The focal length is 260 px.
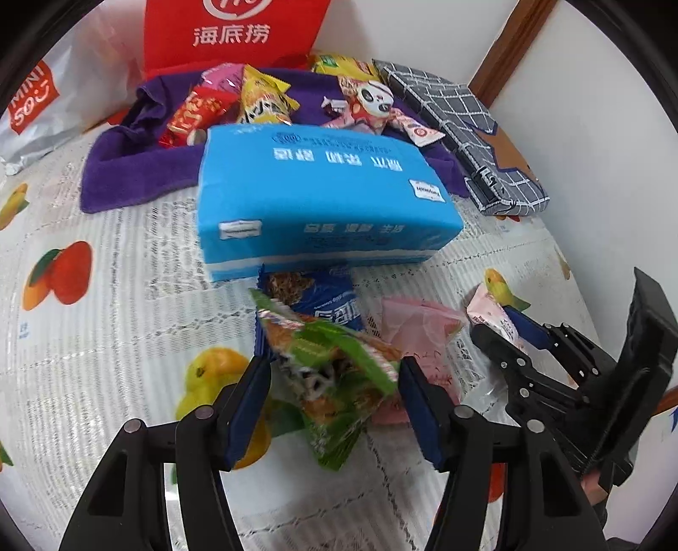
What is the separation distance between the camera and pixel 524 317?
17.7 cm

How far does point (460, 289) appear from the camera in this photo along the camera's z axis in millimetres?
200

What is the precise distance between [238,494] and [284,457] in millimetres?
33

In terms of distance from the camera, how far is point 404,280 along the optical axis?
0.18 meters

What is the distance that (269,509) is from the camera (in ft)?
0.31

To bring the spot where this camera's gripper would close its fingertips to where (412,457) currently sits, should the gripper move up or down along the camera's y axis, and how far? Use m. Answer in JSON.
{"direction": "down", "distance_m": 0.061}

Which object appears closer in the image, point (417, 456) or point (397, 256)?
point (417, 456)

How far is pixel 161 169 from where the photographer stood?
136mm

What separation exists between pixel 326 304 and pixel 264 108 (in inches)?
5.96

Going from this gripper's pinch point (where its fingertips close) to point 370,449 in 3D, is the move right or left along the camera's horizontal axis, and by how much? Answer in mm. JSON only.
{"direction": "right", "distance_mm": 20}

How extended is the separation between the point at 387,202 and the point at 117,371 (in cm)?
17.6

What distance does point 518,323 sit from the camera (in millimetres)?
181

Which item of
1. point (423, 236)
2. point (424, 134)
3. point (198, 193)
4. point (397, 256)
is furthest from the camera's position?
point (424, 134)

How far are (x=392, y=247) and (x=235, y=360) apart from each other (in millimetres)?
112

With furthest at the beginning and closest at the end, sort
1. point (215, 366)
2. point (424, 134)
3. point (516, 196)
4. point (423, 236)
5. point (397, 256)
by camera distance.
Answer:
point (516, 196) → point (424, 134) → point (397, 256) → point (423, 236) → point (215, 366)

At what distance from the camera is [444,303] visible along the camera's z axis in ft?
0.61

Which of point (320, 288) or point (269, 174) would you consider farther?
point (320, 288)

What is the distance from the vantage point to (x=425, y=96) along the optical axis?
0.889ft

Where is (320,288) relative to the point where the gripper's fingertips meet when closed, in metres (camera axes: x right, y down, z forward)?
(-0.007, -0.038, 0.013)

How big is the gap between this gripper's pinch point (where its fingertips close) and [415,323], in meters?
0.06

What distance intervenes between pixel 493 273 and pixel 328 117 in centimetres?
24.8

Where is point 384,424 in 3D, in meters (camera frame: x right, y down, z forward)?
(0.028, 0.073, 0.131)

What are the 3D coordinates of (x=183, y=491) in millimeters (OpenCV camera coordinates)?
(-35, 46, 40)

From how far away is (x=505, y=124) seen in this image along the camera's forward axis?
0.44 metres

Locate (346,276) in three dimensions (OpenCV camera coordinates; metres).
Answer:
(0.008, -0.011, 0.158)

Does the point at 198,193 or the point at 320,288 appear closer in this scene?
the point at 198,193

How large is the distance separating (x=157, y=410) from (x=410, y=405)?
0.402ft
